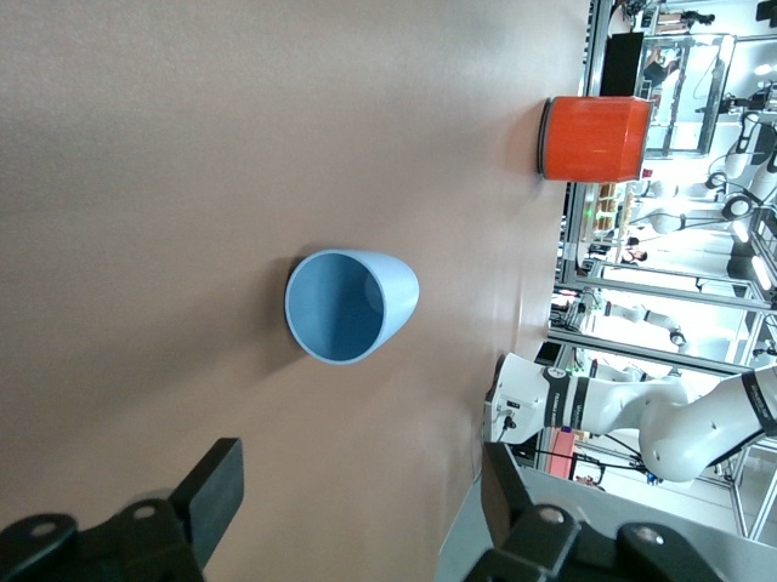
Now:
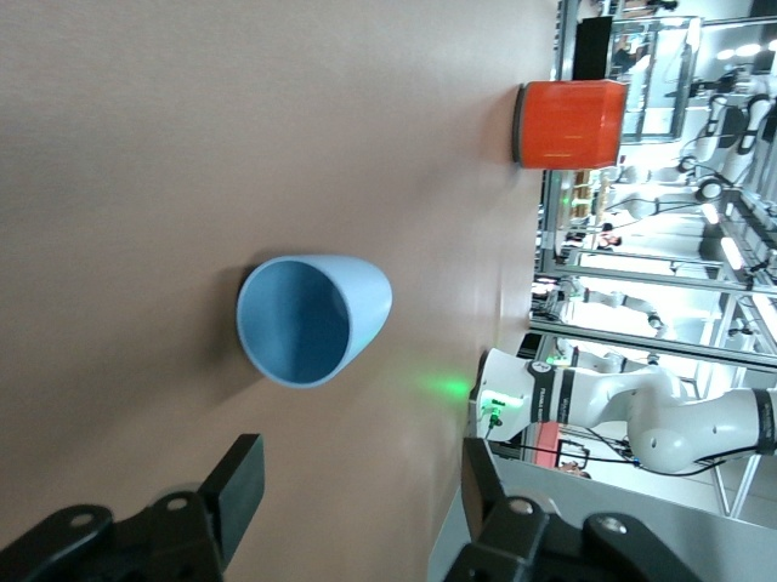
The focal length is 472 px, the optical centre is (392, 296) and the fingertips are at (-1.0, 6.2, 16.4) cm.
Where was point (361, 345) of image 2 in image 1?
[392, 330]
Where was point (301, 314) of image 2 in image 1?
[341, 301]
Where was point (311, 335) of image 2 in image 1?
[348, 319]
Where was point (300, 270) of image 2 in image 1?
[342, 263]
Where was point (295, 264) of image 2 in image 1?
[338, 257]
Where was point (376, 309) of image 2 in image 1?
[406, 302]
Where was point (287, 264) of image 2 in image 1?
[331, 257]
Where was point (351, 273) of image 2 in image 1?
[386, 267]
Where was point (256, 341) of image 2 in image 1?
[301, 322]
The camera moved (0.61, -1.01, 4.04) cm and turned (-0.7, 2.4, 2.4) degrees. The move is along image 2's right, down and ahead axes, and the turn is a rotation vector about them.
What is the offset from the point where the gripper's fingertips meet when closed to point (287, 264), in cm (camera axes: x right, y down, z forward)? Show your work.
Match in image 1: (331, 257)
Lens distortion: small
Corrected for the turn = (331, 257) rotated by (0.7, -2.4, -2.4) degrees = (309, 254)
Parallax in x = 309 − 287 = 22 px
Pixels from centre = 309 − 392 = -83 px
Depth = (focal length × move right − pixels from centre × move ahead) / parallax = (472 × 0.61 − (-83) × 4.04) / 22 = (287.92 − (-335.32)) / 22 = 623.24 / 22 = 28.3 cm
Right of the camera = (x − centre x) × depth / focal length = (287 − 392) × 28.3 / 472 = -6.3 cm
Down from the camera = (y − centre y) × depth / focal length = (264 − 296) × 28.3 / 472 = -1.9 cm
From the fingertips = (right, down, depth) − fingertips = (-6.3, -1.9, 28.3) − (-1.0, 6.2, 16.4) = (-5.3, -8.1, 11.9) cm
If I closed now, would that point be between the fingertips? no
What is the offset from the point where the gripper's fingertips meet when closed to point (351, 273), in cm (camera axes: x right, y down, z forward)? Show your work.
Match in image 1: (386, 267)
Lens distortion: small
Corrected for the turn = (386, 267) rotated by (0.7, -2.4, -2.4) degrees = (365, 262)
Parallax in x = 365 − 351 = 14 px
Pixels from centre = 365 − 392 = -27 px
Depth = (focal length × move right − pixels from centre × move ahead) / parallax = (472 × 0.61 − (-27) × 4.04) / 14 = (287.92 − (-109.08)) / 14 = 397 / 14 = 28.4 cm
Right of the camera = (x − centre x) × depth / focal length = (351 − 392) × 28.4 / 472 = -2.5 cm
Down from the camera = (y − centre y) × depth / focal length = (273 − 296) × 28.4 / 472 = -1.4 cm
From the fingertips = (right, down, depth) − fingertips = (-2.5, -1.4, 28.4) − (-1.0, 6.2, 16.4) = (-1.5, -7.6, 12.0) cm
If I closed now, would that point be between the fingertips? no
